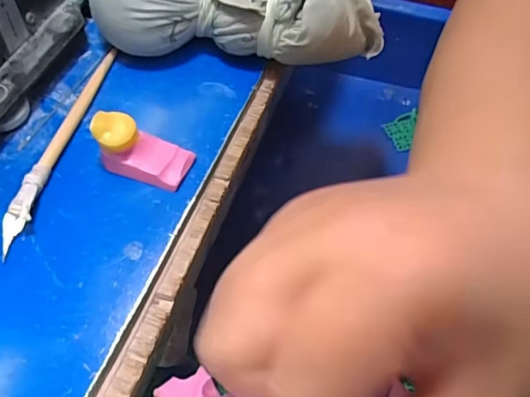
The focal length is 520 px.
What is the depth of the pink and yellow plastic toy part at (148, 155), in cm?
22.6
